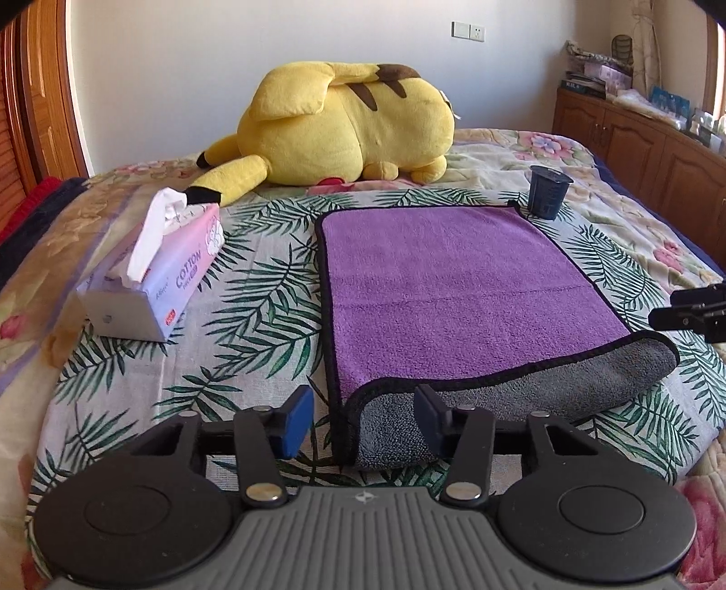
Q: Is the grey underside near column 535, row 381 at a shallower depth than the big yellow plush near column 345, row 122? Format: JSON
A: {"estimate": true}
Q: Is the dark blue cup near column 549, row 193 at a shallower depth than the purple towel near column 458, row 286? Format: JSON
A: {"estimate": false}
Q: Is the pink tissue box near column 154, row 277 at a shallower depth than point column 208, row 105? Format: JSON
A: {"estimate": true}
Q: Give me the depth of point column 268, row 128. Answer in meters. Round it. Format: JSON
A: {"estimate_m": 0.45}
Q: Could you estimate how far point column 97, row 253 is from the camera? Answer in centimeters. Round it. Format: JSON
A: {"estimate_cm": 36}
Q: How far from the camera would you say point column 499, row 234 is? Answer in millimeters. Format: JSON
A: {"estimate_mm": 378}
